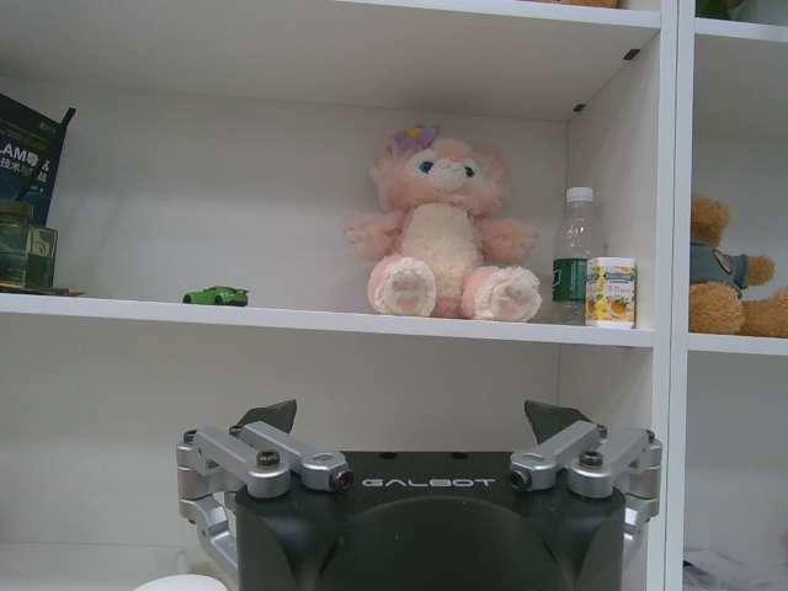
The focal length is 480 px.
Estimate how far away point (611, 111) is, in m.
0.62
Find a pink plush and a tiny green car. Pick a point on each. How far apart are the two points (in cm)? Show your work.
Pink plush: at (436, 243), depth: about 59.1 cm
Tiny green car: at (212, 296), depth: about 54.9 cm
Gap in the image plane: about 26.7 cm
Depth gap = 59.1 - 54.9 = 4.2 cm
Distance = sqrt(gap in the image plane^2 + depth gap^2) = sqrt(26.7^2 + 4.2^2) = 27.0 cm
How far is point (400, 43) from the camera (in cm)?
57.0
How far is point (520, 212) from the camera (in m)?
0.74
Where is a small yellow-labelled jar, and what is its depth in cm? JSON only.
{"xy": [611, 276], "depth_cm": 53.6}
